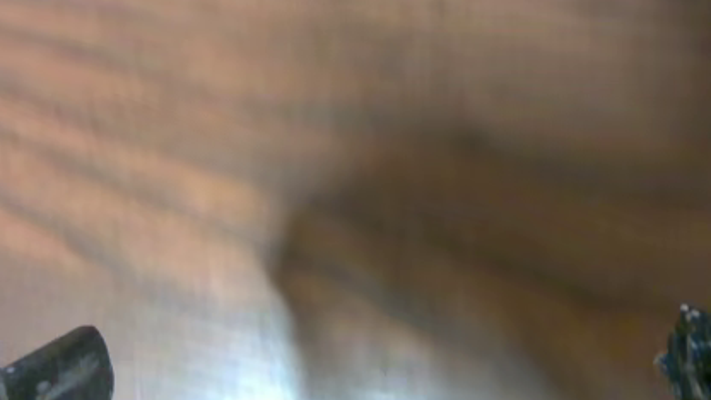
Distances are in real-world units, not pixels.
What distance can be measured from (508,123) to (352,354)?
6.8 centimetres

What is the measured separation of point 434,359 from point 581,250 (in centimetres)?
4.3

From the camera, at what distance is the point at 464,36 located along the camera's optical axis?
139 millimetres

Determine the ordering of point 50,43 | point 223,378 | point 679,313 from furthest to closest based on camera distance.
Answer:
point 50,43
point 223,378
point 679,313

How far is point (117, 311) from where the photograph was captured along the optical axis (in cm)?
15.1

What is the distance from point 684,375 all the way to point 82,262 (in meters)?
0.145

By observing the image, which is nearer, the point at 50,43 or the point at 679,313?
the point at 679,313

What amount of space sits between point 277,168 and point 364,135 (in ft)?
0.080

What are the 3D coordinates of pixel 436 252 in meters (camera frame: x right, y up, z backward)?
(0.020, -0.013, -0.136)

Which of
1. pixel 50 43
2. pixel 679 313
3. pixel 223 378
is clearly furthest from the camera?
pixel 50 43

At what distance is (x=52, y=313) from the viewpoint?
0.155 m

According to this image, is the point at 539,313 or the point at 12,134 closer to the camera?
the point at 539,313

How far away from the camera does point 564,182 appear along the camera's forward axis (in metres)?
0.131

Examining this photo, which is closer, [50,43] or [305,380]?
[305,380]

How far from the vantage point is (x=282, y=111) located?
147 mm

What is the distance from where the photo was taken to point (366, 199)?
140 mm

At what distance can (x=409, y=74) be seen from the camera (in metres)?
0.141

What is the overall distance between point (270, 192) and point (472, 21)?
0.223ft

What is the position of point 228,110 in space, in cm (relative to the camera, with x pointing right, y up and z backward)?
(-3.4, 2.4, -15.0)

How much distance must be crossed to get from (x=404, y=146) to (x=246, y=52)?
5.1 cm

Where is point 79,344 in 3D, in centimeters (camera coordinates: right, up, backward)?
(-4.4, -2.3, -9.1)

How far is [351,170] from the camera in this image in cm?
14.2

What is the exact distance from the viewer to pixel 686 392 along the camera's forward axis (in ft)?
0.288
